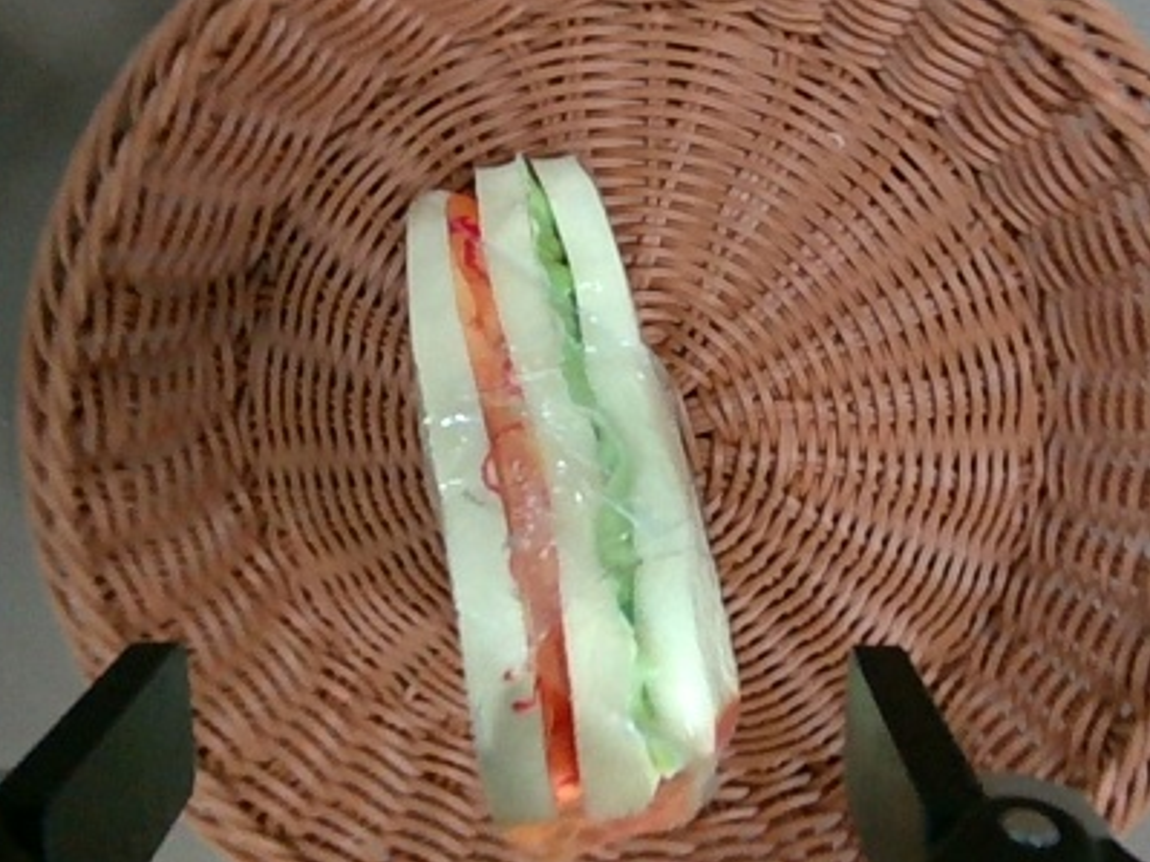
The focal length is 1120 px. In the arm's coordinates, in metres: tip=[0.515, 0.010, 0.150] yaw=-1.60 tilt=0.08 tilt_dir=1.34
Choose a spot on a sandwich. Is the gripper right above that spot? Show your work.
Sandwich: pixel (560, 505)
Going straight down, the gripper lands at: (568, 534)
Error right in the image ≈ -0.002 m
Error up in the image ≈ 0.003 m
Image right, in the arm's axes = (cos(yaw), sin(yaw)) = (cos(-1.60), sin(-1.60)) = (-0.029, -1.000)
Image up, in the arm's axes = (-sin(yaw), cos(yaw)) = (1.000, -0.029)
Move = error right × image right + error up × image up = -0.002 × (-0.029, -1.000) + 0.003 × (1.000, -0.029) = (0.003, 0.002) m
Target = tip + move = (0.515, 0.010) + (0.003, 0.002) = (0.518, 0.012) m
Distance to move = √(0.003² + 0.002²) = 0.004 m
Lined up (within 0.02 m)? 0.004 < 0.02, so yes
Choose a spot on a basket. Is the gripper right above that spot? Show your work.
Basket: pixel (978, 174)
Going straight down, the gripper lands at: (568, 534)
Error right in the image ≈ 0.095 m
Error up in the image ≈ 0.065 m
Image right, in the arm's axes = (cos(yaw), sin(yaw)) = (cos(-1.60), sin(-1.60)) = (-0.029, -1.000)
Image up, in the arm's axes = (-sin(yaw), cos(yaw)) = (1.000, -0.029)
Move = error right × image right + error up × image up = 0.095 × (-0.029, -1.000) + 0.065 × (1.000, -0.029) = (0.062, -0.097) m
Target = tip + move = (0.515, 0.010) + (0.062, -0.097) = (0.577, -0.087) m
Distance to move = √(0.062² + (-0.097)²) = 0.115 m
Lined up (within 0.02 m)? 0.115 ≥ 0.02, so no
